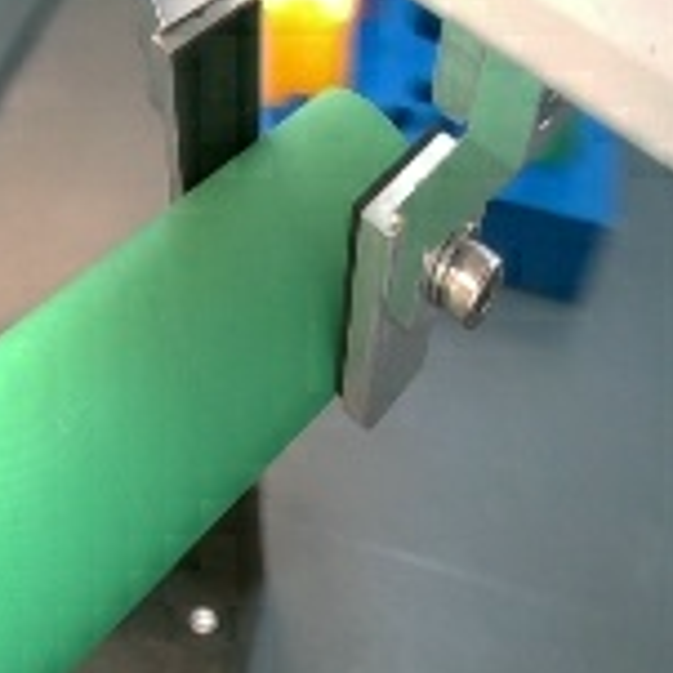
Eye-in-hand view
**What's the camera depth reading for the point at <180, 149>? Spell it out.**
fourteen centimetres

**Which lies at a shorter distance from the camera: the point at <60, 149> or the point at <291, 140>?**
the point at <291, 140>

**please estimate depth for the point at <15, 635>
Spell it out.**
nine centimetres

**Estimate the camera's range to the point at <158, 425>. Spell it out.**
eleven centimetres

